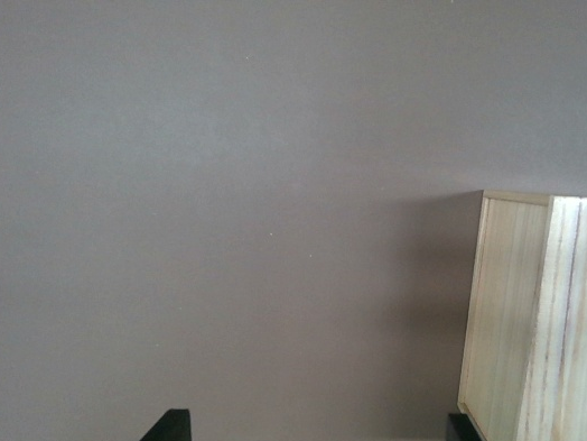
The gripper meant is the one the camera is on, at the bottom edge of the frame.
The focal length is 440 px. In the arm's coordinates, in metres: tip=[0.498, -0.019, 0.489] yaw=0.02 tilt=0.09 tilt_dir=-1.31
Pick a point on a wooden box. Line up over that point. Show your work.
Wooden box: at (580, 384)
Where the gripper would land: (332, 258)
Gap right in the picture ≈ 0.272 m
Gap up in the picture ≈ -0.115 m
Picture right, in the arm's axes = (cos(yaw), sin(yaw)) = (cos(0.02), sin(0.02)) = (1.000, 0.020)
Picture up, in the arm's axes = (-sin(yaw), cos(yaw)) = (-0.020, 1.000)
Move = gap right × picture right + gap up × picture up = 0.272 × (1.000, 0.020) + (-0.115) × (-0.020, 1.000) = (0.274, -0.110) m
Goal = tip + move = (0.498, -0.019) + (0.274, -0.110) = (0.772, -0.129) m
Length of the move = √(0.274² + (-0.110)²) = 0.295 m
Already lined up (within 0.02 m)? 0.295 ≥ 0.02, so no
